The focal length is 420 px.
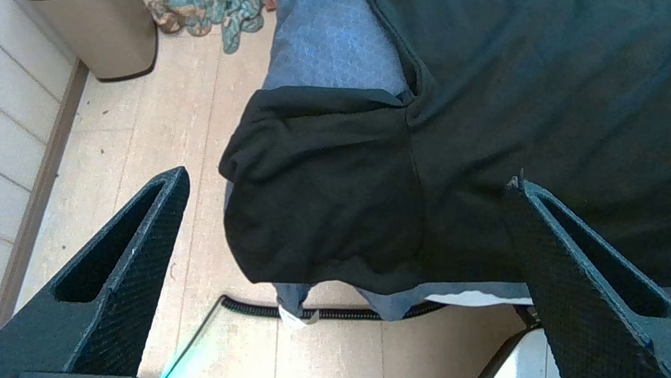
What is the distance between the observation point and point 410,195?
31.8 centimetres

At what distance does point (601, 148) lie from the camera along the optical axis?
0.297 meters

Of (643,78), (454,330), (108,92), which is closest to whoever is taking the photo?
(643,78)

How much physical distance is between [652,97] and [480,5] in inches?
5.17

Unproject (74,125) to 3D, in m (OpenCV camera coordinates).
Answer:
(-0.712, -0.173, 1.092)

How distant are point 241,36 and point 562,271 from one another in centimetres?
121.5

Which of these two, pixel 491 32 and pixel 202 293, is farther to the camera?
pixel 202 293

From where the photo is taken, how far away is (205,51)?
45.78 inches

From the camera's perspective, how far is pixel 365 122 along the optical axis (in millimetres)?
301

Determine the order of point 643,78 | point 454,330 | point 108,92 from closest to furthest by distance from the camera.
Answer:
point 643,78 → point 454,330 → point 108,92

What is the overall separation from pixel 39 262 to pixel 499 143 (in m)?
1.076

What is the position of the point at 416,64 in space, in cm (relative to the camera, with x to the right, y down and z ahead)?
(5.6, -8.6, 29.2)

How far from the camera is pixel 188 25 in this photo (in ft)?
3.937

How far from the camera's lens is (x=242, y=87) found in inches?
43.45

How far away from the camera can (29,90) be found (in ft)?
3.182

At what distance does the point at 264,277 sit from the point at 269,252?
0.128ft

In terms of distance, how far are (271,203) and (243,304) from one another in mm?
634

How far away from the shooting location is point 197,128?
3.471 feet

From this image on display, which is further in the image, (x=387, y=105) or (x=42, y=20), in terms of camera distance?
(x=42, y=20)

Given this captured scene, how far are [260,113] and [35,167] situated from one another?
3.157 feet

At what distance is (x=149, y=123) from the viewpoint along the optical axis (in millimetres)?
1072

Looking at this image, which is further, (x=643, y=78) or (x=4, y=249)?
(x=4, y=249)

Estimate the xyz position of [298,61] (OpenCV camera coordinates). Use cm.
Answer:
(-3.1, -10.4, 33.8)
